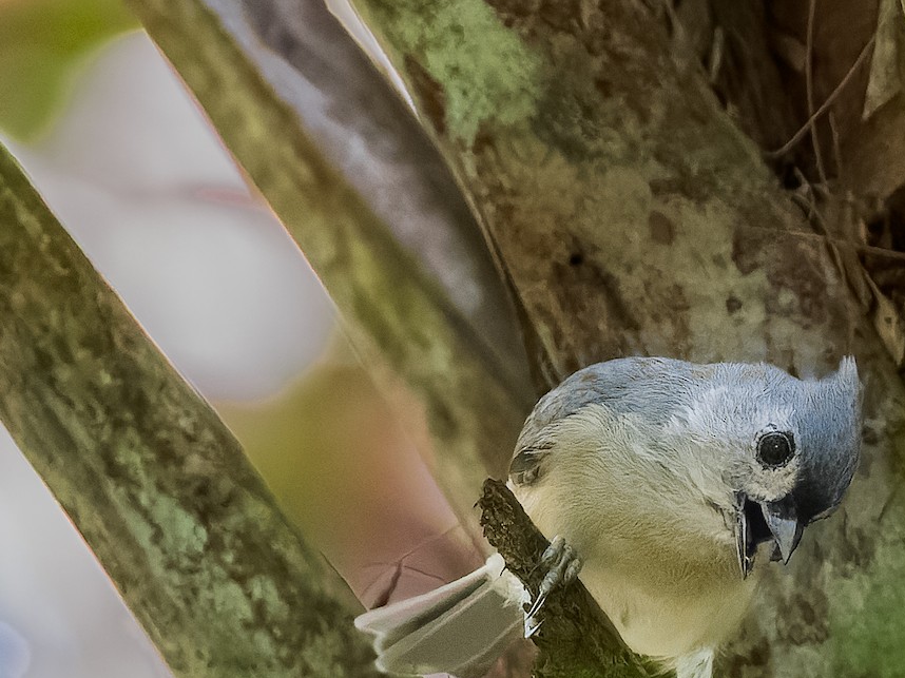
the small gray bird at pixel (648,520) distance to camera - 35.3 cm
